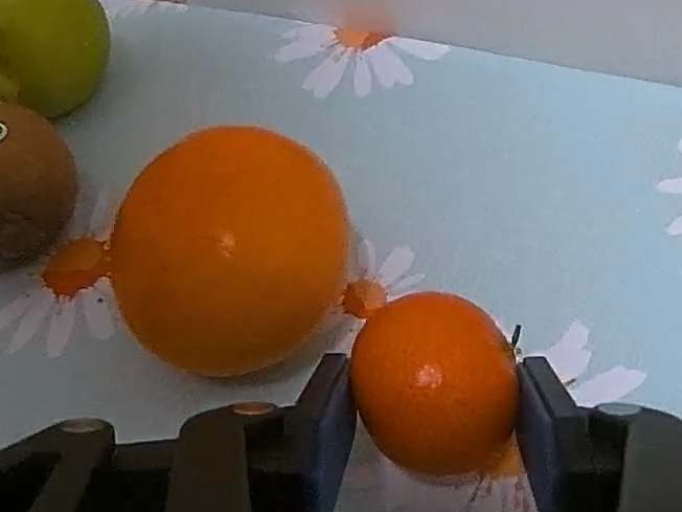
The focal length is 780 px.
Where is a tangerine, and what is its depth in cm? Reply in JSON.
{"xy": [435, 384], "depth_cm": 12.5}
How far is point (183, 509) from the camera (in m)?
0.071
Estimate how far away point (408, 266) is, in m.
0.209
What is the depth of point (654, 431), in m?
0.091
